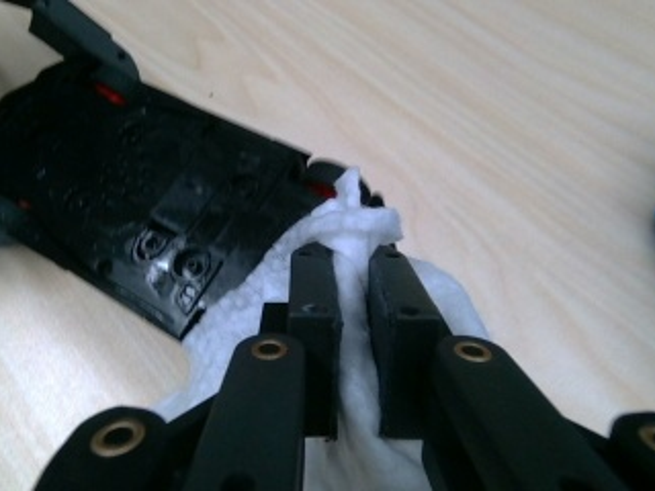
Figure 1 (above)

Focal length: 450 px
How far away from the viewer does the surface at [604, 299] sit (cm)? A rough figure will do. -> 16 centimetres.
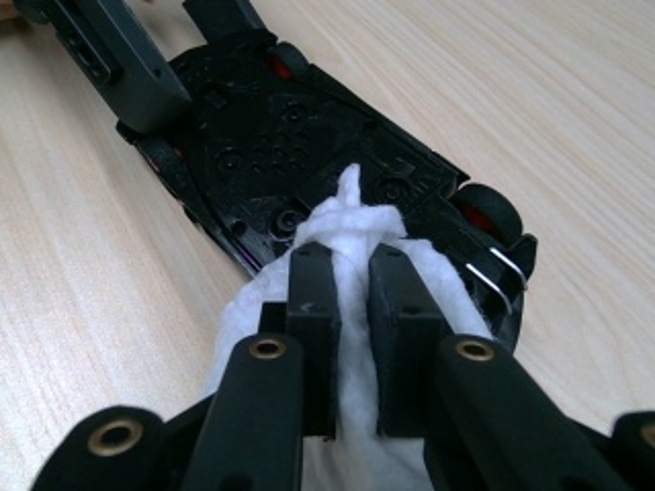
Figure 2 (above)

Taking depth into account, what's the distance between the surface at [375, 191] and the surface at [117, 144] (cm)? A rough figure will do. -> My estimate is 11 centimetres.
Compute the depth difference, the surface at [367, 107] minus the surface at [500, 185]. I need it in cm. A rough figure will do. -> Something like -4 centimetres.
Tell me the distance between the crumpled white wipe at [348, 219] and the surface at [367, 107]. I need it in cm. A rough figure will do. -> Close to 6 centimetres.
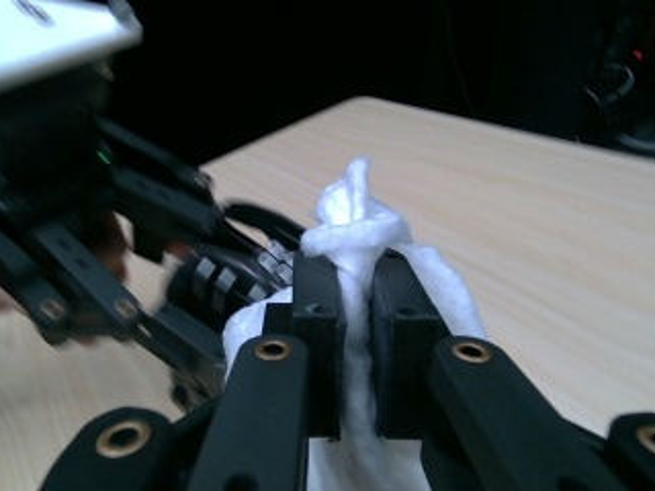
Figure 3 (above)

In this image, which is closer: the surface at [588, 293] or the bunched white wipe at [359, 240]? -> The bunched white wipe at [359, 240], it seems.
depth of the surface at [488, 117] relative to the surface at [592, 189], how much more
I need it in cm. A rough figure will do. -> Roughly 117 centimetres.
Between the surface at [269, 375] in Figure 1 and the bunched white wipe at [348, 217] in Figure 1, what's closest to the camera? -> The surface at [269, 375] in Figure 1 is closest.
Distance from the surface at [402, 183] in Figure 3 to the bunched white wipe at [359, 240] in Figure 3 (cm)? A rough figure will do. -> It's about 37 centimetres.
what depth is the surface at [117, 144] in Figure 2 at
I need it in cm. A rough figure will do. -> The camera is 17 centimetres from the surface at [117, 144] in Figure 2.
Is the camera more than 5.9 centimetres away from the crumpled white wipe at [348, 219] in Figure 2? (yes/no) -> yes
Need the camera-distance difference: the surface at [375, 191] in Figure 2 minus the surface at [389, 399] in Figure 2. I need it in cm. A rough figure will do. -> Close to 5 centimetres.
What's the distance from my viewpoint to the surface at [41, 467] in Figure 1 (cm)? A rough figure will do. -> Roughly 12 centimetres from the viewpoint.
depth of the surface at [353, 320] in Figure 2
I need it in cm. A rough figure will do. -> 9 centimetres, roughly.
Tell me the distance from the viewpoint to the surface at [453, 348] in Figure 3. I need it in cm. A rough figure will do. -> 7 centimetres.
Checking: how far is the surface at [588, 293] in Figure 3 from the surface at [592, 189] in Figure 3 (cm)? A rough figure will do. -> About 14 centimetres apart.
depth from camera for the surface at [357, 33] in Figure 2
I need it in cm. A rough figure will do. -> Looks like 24 centimetres.
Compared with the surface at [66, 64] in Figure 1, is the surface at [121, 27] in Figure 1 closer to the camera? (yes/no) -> no
